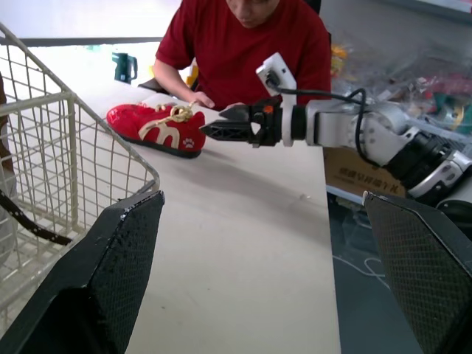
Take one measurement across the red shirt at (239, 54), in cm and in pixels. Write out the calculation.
Actual size ≈ 57.0 cm
Opposite edges: (156, 54), (330, 54)
Apparent size = 330 - 156 = 174 px
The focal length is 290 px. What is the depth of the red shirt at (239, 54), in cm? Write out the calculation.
Depth = focal length * actual size / apparent size = 290 * 57.0 / 174 = 95.0 cm
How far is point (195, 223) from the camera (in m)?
0.327
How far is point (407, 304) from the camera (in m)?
0.076
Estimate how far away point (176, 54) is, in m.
0.972
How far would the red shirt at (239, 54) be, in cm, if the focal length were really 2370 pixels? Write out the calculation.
Depth = focal length * actual size / apparent size = 2370 * 57.0 / 174 = 776.4 cm
